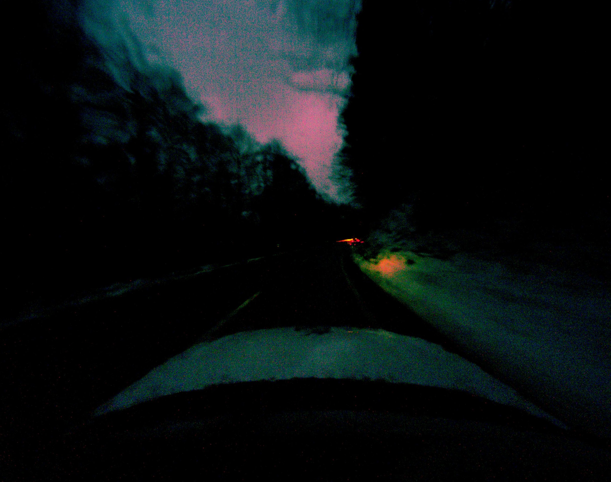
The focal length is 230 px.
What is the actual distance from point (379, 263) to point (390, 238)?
5.76 ft

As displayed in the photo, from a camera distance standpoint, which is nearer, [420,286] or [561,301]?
[561,301]

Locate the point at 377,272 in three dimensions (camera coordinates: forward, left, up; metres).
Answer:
(9.55, -2.83, -1.37)

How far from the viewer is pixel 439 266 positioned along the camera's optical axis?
8.34m

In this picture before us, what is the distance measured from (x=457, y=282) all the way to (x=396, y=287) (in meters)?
1.56

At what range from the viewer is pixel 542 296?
13.6 feet

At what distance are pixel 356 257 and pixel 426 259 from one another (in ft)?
23.9

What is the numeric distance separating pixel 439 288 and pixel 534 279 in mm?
1853

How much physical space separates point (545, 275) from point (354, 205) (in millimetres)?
27658

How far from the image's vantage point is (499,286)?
202 inches

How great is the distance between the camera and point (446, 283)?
6.28 metres

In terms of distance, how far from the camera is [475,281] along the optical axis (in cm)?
589

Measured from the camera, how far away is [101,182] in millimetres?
11866

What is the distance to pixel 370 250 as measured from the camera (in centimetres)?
1305

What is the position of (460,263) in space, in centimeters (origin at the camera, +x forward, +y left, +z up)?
(776, -513, -81)

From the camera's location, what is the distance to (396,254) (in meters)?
10.3

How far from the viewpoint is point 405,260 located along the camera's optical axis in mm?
9847

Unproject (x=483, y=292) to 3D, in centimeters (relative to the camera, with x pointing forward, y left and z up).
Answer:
(510, -387, -118)

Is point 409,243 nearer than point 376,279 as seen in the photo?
No

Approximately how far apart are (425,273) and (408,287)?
1676 millimetres

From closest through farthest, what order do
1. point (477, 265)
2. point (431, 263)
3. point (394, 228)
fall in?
point (477, 265) < point (431, 263) < point (394, 228)

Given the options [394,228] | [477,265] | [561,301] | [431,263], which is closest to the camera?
[561,301]
